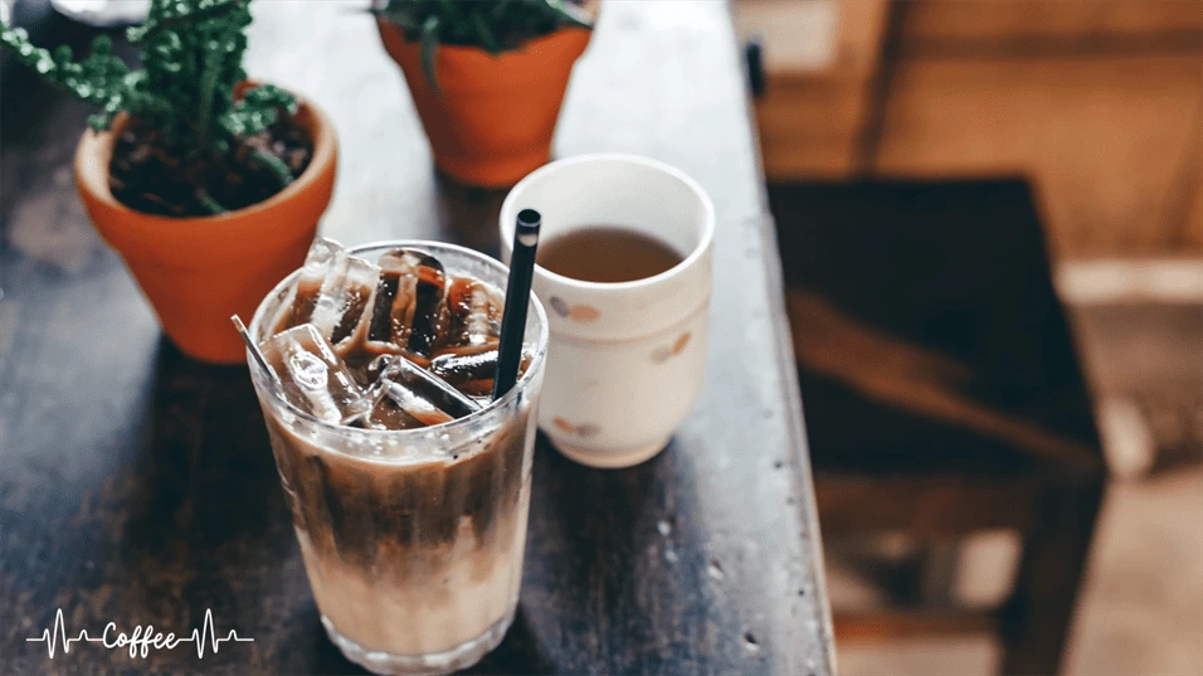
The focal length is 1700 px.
Q: How far is the black drinking straw @ <516, 300> from me, looking through this camera in m?
A: Around 0.484m.
Q: Straight-line distance, the white ceramic cup @ <619, 322> to the black drinking straw @ <516, 300> in m?
A: Around 0.077m.
Q: Can you estimate how wide the terracotta flower pot @ <212, 244> actually is in m?
A: Around 0.095m.
Q: How big is the cup rim @ <418, 429> along its longest side in m?
A: Around 0.090m.
Q: Ignore everything else; how wide is the black drinking straw @ <516, 300> in m?
A: Around 0.006m.
Q: Give me a length estimate for the iced coffee drink @ <400, 447>. [m]
A: Around 0.131m.
Q: Set the gripper width for the iced coffee drink @ <400, 447>: how wide is it in m?
A: Around 0.079m.
Q: Determine the distance from the terracotta flower pot @ <212, 244> to the iced coffee drink @ <400, 447>. [m]
A: Around 0.143m.
